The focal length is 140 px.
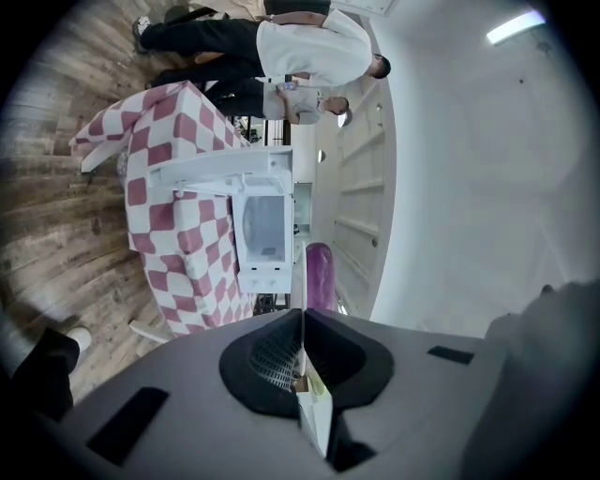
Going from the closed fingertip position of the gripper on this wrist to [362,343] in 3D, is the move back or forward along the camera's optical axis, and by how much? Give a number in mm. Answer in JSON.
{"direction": "back", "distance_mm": 56}

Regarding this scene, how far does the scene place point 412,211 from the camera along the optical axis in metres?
1.42

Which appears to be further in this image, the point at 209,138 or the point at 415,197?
the point at 415,197

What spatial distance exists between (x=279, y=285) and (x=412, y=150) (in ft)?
6.35

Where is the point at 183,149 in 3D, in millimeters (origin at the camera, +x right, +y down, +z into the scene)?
(-261, -198, 231)

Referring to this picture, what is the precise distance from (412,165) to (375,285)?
62.15 inches

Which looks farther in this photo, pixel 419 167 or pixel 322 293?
pixel 419 167

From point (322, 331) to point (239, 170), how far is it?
203 mm

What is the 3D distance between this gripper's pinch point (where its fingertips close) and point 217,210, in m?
0.44

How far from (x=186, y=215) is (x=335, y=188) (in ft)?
18.75

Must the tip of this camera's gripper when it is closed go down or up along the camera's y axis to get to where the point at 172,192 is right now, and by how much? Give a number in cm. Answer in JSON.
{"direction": "up", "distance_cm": 15.3}

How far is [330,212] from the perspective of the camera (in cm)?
568.5

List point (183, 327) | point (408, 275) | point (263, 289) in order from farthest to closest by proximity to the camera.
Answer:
point (408, 275) → point (263, 289) → point (183, 327)

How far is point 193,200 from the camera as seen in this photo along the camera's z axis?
0.29 meters

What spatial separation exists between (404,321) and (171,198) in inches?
122.94

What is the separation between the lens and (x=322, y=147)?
480.6 cm

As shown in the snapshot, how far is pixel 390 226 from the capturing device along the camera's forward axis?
1464mm

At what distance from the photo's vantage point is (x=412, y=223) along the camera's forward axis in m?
1.46

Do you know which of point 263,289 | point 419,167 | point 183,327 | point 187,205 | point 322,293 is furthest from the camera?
point 419,167

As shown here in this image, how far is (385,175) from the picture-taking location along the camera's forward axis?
1450mm

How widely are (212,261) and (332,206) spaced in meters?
5.63

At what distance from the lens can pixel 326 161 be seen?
501.9cm

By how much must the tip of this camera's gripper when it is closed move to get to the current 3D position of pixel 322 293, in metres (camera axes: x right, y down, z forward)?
(0.017, 0.008, 0.037)

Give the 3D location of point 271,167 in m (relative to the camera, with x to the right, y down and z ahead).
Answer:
(-0.038, -0.094, 0.175)

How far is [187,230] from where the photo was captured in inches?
10.89

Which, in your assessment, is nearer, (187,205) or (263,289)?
(187,205)

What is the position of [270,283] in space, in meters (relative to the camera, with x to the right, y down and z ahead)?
(-0.127, 0.195, 0.578)
